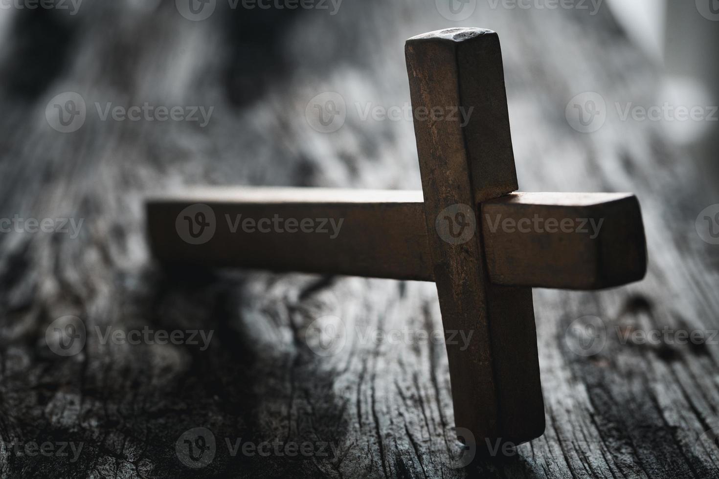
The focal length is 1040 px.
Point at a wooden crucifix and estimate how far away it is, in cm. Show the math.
Location: (435, 232)
Opposite edges: (151, 200), (640, 275)
Apparent size = √((640 - 151)² + (275 - 200)²) = 495 px
True size ≈ 11.0 cm
Depth = focal length · true size / apparent size = 1040 · 11.0 / 495 = 23.1 cm
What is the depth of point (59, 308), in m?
0.323
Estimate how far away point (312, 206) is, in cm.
27.0
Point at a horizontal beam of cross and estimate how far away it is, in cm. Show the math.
Location: (402, 234)
Opposite edges: (147, 223), (643, 241)
Apparent size = √((643 - 147)² + (241 - 223)²) = 496 px
True size ≈ 12.0 cm
Depth = focal length · true size / apparent size = 1040 · 12.0 / 496 = 25.2 cm
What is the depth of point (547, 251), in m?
0.219
